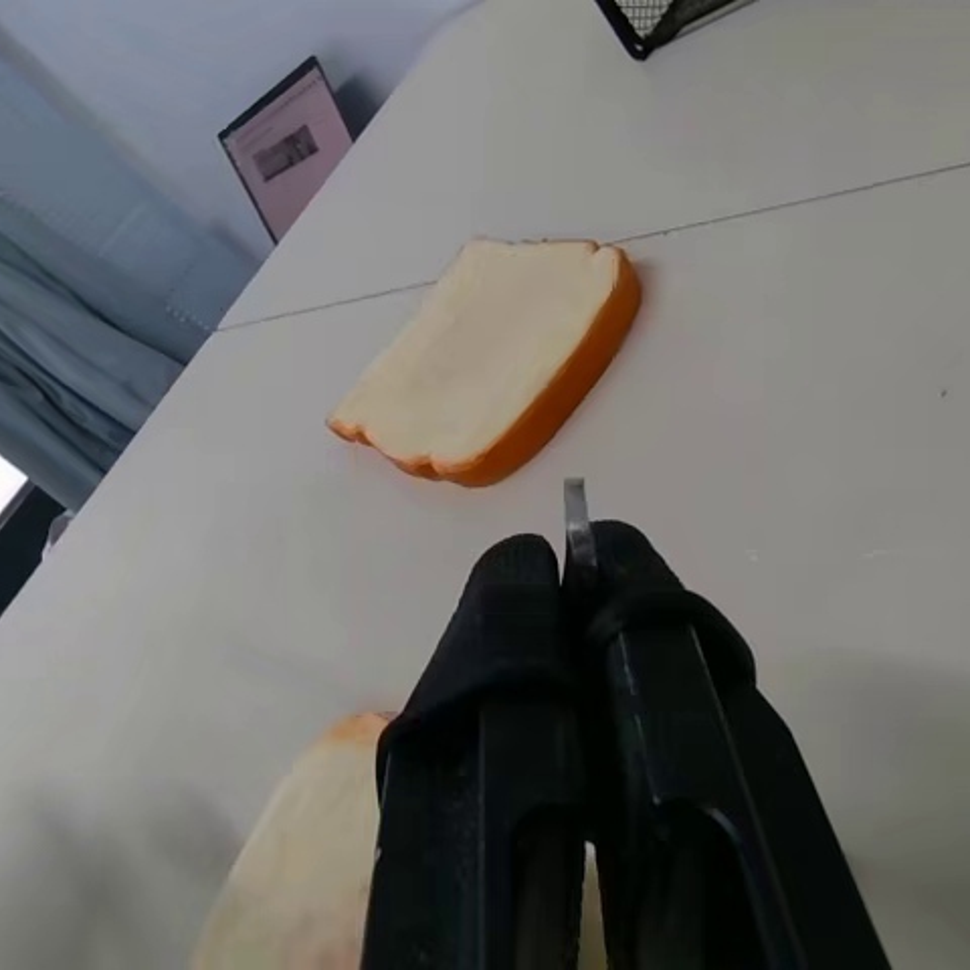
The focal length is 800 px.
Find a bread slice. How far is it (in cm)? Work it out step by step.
Pixel: (522, 324)
Opposite edges: (406, 470), (587, 243)
Size in pixels = √((587 - 406)² + (470 - 243)²) = 290 px
Real size ≈ 10.4 cm
Depth = focal length · real size / size in pixels = 800 · 10.4 / 290 = 28.7 cm
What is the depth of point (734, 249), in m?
0.246
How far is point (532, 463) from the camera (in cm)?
25.4
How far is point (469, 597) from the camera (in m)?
0.080
